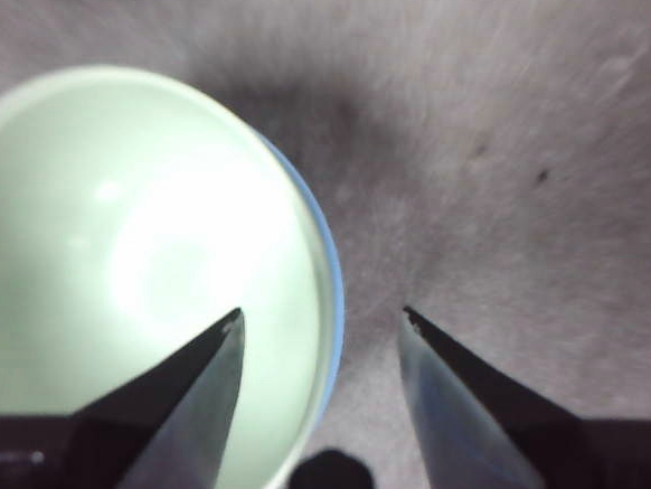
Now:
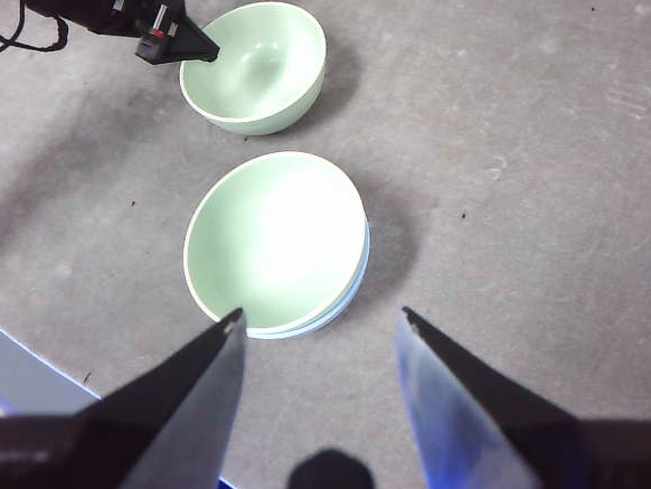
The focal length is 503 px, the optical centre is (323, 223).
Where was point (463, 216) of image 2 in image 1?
[541, 178]
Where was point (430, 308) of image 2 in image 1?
hidden
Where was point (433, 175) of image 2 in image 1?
[479, 74]
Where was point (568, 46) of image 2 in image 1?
out of view
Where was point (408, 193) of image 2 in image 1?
[424, 118]
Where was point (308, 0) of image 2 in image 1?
out of view
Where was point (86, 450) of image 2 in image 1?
on the gripper
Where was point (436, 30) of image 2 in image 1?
out of view
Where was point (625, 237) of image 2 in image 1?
out of view
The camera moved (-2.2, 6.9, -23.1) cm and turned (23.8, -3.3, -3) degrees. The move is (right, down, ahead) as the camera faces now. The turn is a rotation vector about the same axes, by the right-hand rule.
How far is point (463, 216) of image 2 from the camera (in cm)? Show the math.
Match in image 1: (541, 178)
Lens distortion: small
Corrected for the turn = (541, 178) rotated by (-23.8, 3.3, 3) degrees = (587, 409)
Parallax in y = 409 − 216 = 193 px
Pixels from centre = 409 − 223 = 186 px
Depth = (focal length × move down − pixels from centre × move ahead) ÷ parallax = (503 × 6.9 − 186 × (-23.1)) ÷ 193 = (3470.7 − (-4296.6)) ÷ 193 = 7767.3 ÷ 193 = 40.2 cm
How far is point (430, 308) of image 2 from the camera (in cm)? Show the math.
Match in image 1: hidden, so can't triangulate
Depth by eye ≈ 37.9 cm
